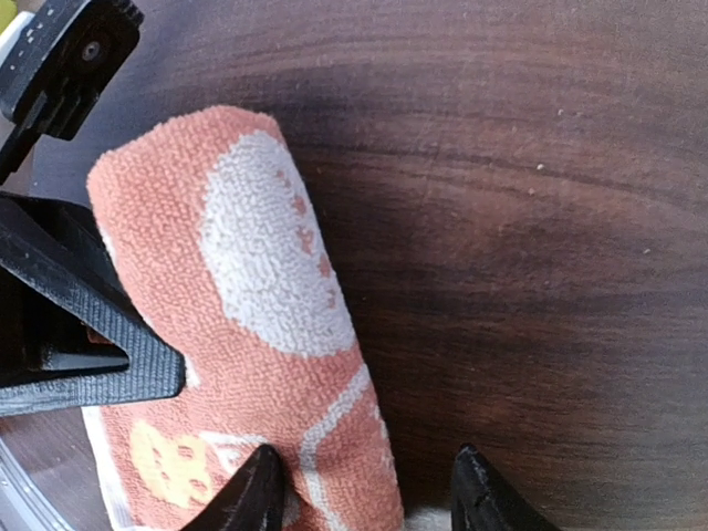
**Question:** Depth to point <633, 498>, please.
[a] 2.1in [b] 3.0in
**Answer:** [b] 3.0in

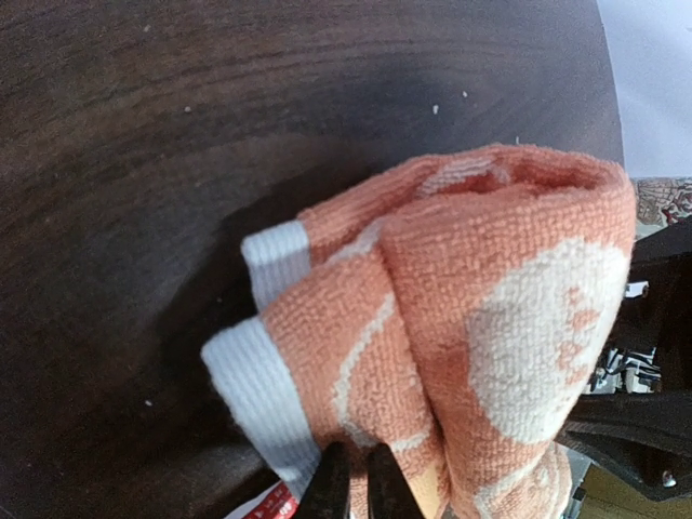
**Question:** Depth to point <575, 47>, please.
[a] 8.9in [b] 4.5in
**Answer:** [a] 8.9in

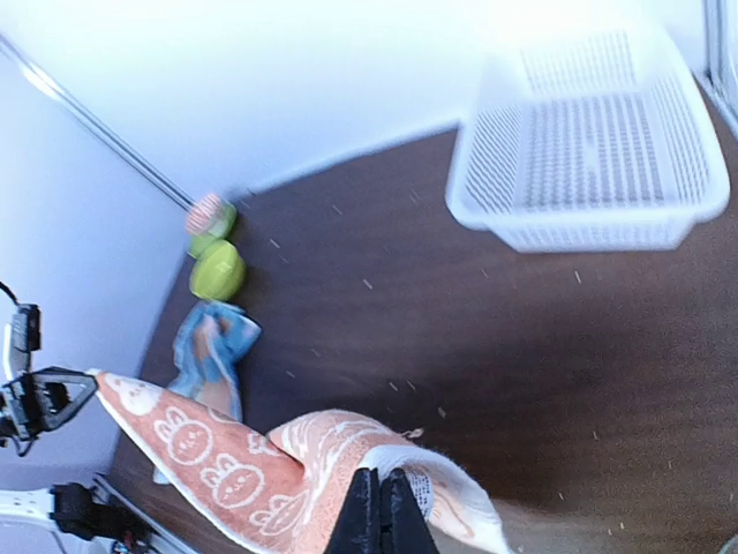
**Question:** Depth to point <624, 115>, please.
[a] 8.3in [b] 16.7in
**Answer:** [b] 16.7in

